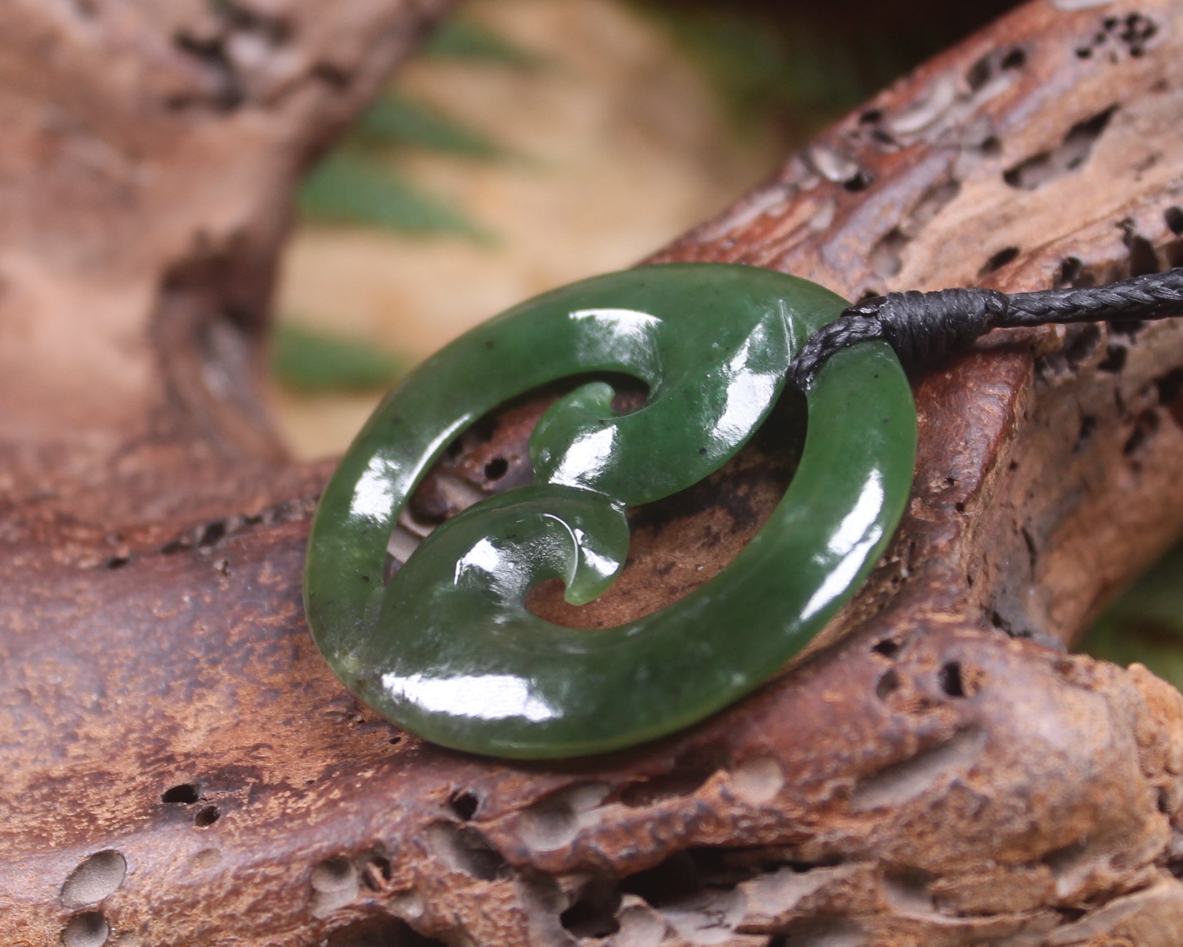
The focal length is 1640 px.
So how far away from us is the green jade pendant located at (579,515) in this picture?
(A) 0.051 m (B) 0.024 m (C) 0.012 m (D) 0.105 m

(D) 0.105 m

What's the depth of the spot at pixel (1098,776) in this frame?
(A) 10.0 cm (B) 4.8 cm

(A) 10.0 cm

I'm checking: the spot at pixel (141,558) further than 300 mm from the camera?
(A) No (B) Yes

(A) No

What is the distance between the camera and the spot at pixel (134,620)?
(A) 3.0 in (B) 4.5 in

(B) 4.5 in

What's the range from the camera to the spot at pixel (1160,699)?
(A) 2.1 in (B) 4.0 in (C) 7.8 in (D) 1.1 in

(B) 4.0 in

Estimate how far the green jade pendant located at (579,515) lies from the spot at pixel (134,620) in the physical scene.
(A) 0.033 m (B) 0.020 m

(A) 0.033 m

